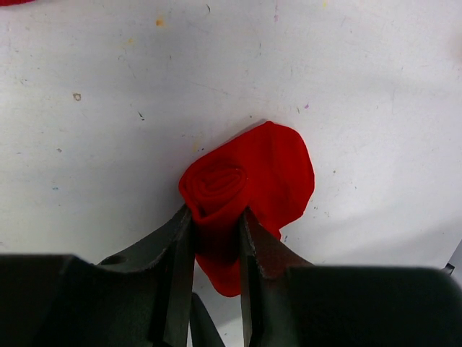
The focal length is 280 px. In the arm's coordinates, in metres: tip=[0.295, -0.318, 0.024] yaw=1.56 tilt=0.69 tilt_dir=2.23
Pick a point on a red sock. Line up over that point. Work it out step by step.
Red sock: at (260, 170)
Where the gripper would land: (218, 208)
Gap right in the image ≈ 0.030 m
Gap up in the image ≈ 0.013 m
Image right, in the arm's axes = (cos(yaw), sin(yaw)) = (cos(1.56), sin(1.56)) = (0.011, 1.000)
Image up, in the arm's axes = (-sin(yaw), cos(yaw)) = (-1.000, 0.011)
Move = gap right × image right + gap up × image up = 0.030 × (0.011, 1.000) + 0.013 × (-1.000, 0.011) = (-0.013, 0.030) m
New position = tip + move = (0.295, -0.318) + (-0.013, 0.030) = (0.282, -0.288) m
Length of the move = √((-0.013)² + 0.030²) = 0.033 m
Lined up to begin with (within 0.02 m)? 0.033 ≥ 0.02, so no
